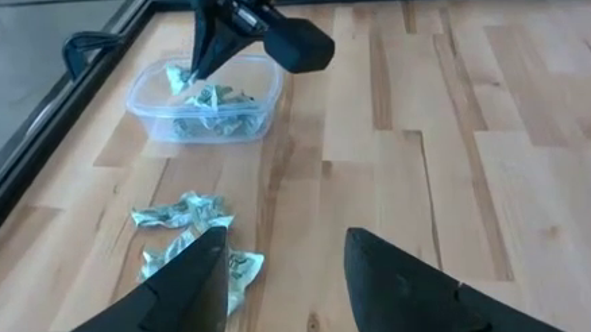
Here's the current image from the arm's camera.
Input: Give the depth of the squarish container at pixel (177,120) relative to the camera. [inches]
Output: Around 16.1 inches.
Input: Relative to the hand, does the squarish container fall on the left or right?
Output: My answer: left.
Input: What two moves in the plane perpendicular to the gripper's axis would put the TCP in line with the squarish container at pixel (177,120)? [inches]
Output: Move the gripper 3.0 inches left and 1.6 inches down.
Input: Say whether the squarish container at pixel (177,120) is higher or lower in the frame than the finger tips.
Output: In the frame, the squarish container at pixel (177,120) appears higher than the finger tips.
